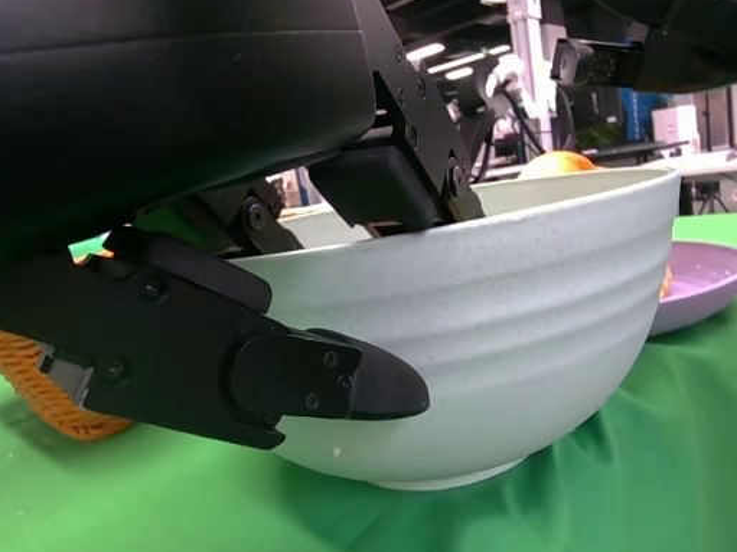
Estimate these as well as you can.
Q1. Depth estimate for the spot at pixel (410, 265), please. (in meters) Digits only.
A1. 0.124

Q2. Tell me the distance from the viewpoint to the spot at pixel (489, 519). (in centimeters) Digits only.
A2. 17.5

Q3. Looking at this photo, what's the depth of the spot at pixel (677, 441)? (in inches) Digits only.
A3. 8.6

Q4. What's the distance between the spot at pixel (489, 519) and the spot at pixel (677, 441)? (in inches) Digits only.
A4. 3.8

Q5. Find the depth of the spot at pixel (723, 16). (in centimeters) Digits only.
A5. 32.7

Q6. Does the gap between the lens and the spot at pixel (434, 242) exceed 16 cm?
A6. No

